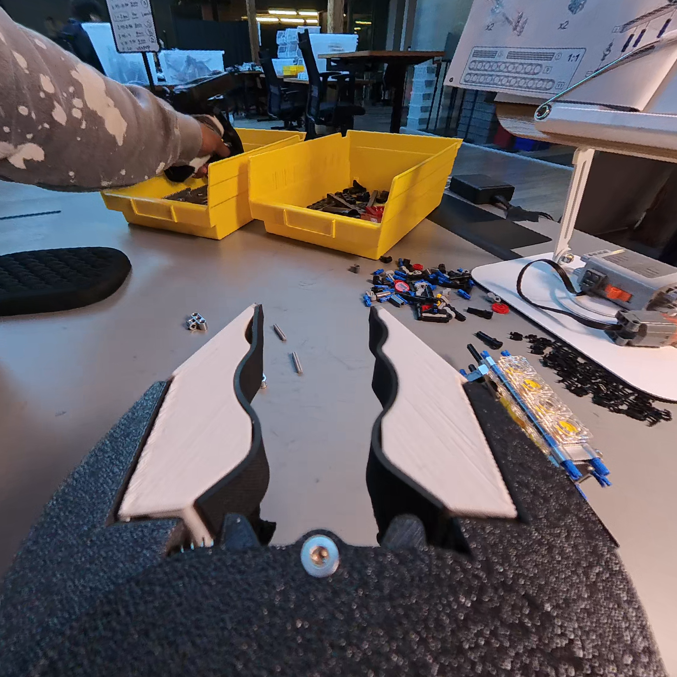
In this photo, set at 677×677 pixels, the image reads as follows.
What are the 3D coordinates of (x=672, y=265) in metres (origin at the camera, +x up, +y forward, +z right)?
(0.336, 1.638, 1.522)

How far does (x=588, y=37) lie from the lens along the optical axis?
26.6 centimetres

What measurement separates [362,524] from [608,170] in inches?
92.91

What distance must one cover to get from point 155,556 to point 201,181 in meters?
0.736

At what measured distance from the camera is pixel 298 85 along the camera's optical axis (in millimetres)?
4306

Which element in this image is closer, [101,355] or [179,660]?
[179,660]

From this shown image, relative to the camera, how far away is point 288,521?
0.594 ft

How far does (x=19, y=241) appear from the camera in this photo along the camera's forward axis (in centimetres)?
200.6

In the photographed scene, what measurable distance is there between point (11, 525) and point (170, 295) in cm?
24.2

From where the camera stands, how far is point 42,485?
18.8 centimetres

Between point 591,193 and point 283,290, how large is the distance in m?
2.227

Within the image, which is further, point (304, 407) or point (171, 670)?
point (304, 407)

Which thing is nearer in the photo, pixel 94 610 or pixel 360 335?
pixel 94 610

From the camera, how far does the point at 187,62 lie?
2287mm

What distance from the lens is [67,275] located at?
0.348 metres

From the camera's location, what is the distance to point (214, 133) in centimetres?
55.3

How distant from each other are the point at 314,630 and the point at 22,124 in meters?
0.445

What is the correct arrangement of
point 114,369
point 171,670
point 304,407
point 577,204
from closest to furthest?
1. point 171,670
2. point 304,407
3. point 114,369
4. point 577,204

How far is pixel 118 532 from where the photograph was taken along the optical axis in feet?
0.182

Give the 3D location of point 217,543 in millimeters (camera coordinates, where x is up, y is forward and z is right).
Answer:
(-41, 64, -25)

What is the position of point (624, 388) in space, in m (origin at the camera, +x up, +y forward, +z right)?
(-0.039, 0.269, 0.217)

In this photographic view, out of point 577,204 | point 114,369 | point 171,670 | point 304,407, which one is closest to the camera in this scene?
point 171,670

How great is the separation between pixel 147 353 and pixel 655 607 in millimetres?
358
